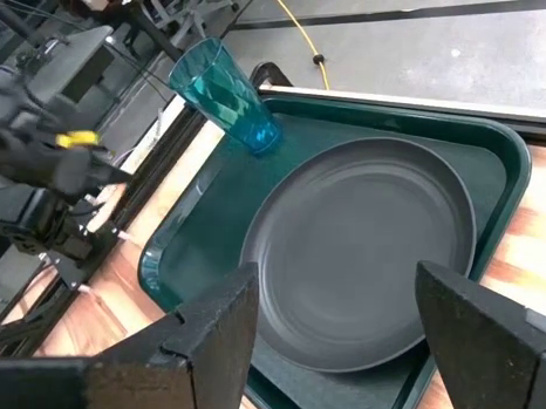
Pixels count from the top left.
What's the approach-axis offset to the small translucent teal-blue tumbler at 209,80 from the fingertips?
15.9 inches from the fingertips.
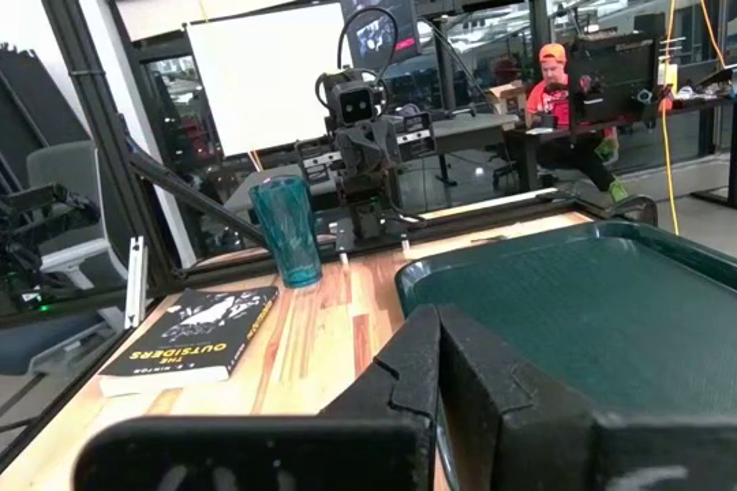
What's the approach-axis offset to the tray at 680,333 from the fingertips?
9.5 inches from the fingertips.
